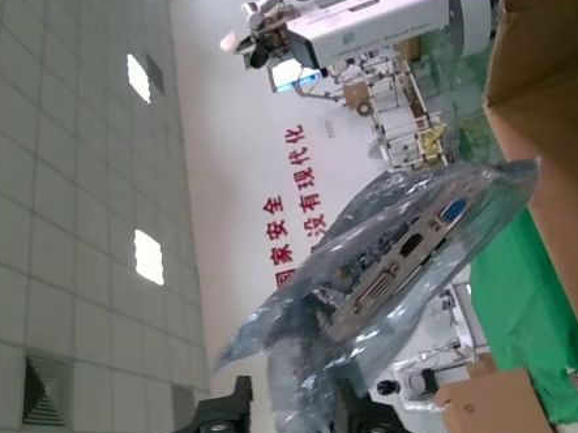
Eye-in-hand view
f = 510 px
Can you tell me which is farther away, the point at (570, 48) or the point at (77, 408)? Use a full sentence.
Of the point at (570, 48) and the point at (77, 408), the one sitting further away is the point at (77, 408).
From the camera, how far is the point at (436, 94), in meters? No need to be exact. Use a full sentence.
Relative to the camera, the point at (436, 94) sits at a depth of 5.5 m.
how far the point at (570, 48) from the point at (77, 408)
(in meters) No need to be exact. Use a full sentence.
Taking depth into account, the point at (570, 48) and the point at (77, 408) are 4.6 m apart.
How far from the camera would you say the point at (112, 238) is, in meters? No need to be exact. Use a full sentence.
The point at (112, 238) lies at roughly 5.3 m from the camera.
